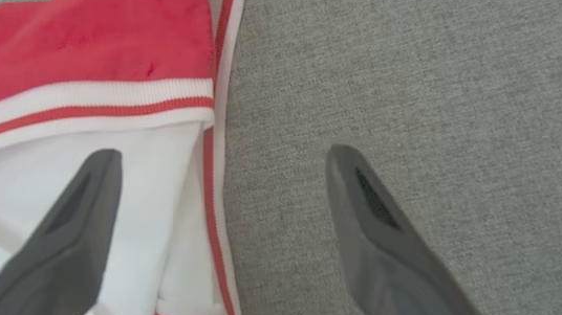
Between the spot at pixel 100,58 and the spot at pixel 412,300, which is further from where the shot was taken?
The spot at pixel 100,58

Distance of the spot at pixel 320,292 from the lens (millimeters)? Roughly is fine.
169 millimetres

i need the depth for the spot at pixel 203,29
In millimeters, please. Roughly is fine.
165 millimetres

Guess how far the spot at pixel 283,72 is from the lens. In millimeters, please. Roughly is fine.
183 millimetres

